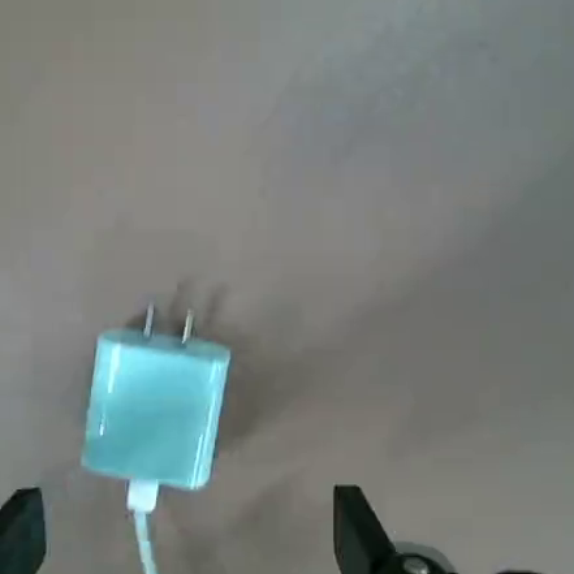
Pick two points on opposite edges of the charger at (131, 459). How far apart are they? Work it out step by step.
Actual size ≈ 4.1 cm
Edge pixels: (83, 452), (210, 473)
Apparent size = √((210 − 83)² + (473 − 452)²) = 129 px
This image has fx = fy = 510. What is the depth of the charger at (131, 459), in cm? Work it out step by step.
Depth = focal length × actual size ÷ apparent size = 510 × 4.1 ÷ 129 = 16.2 cm
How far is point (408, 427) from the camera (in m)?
0.183
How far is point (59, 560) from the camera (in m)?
0.194
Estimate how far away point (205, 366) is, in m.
0.154
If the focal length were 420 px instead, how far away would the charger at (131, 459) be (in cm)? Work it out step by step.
Depth = focal length × actual size ÷ apparent size = 420 × 4.1 ÷ 129 = 13.3 cm
